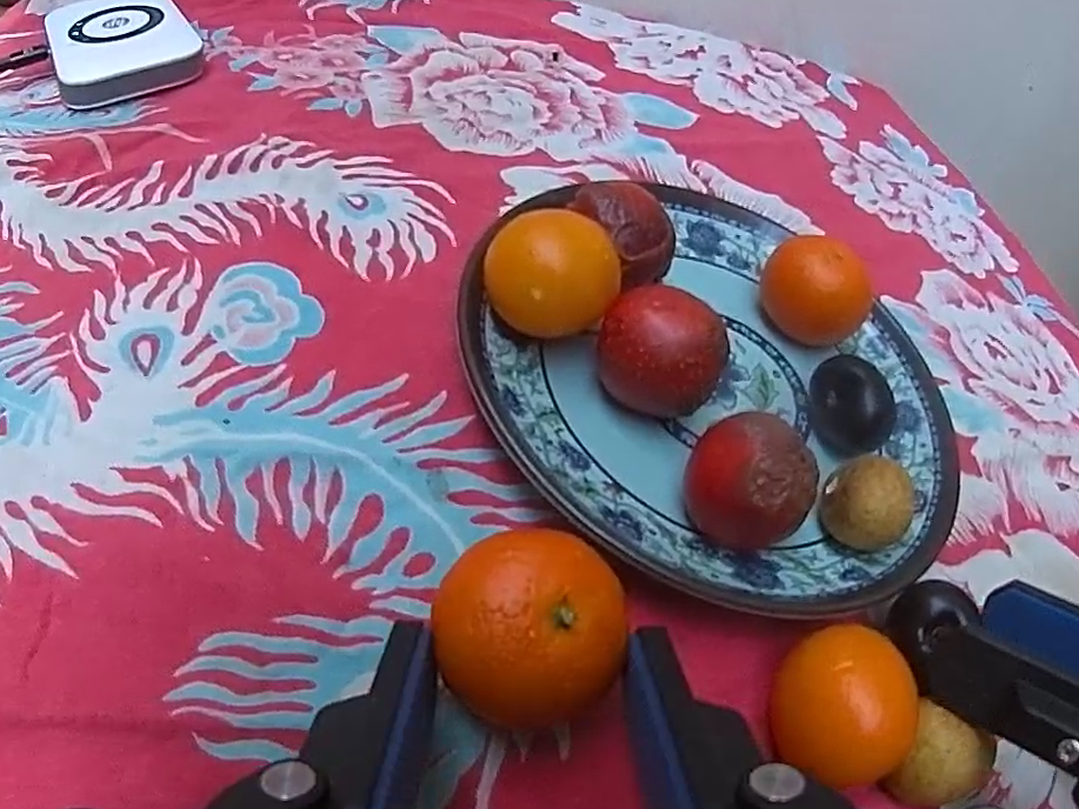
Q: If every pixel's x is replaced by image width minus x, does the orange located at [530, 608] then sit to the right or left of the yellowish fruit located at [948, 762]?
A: right
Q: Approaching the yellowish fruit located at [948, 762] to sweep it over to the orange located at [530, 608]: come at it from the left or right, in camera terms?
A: right
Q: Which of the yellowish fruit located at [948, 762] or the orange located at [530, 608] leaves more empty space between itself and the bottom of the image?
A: the orange
